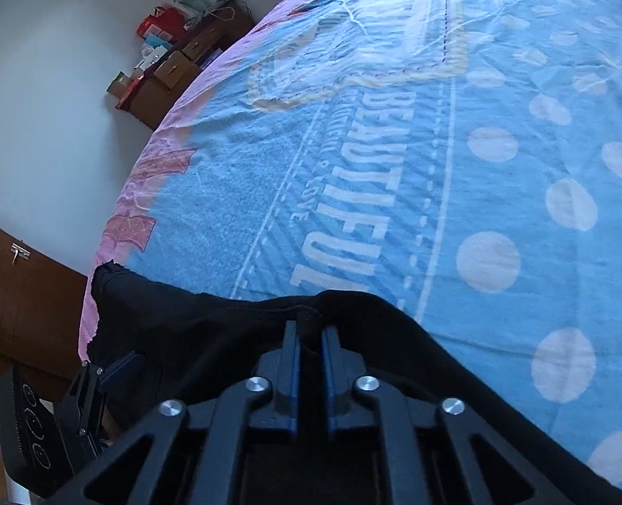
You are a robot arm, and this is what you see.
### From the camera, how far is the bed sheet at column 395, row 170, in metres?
Approximately 0.159 m.

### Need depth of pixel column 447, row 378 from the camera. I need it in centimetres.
That's 9.4 cm.

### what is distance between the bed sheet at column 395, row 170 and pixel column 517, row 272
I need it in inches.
3.6 in

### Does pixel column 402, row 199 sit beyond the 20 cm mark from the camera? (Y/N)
N

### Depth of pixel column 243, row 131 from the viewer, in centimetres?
Somewhere near 30.0 cm.

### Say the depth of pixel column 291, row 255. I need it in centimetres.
17.4 cm from the camera.

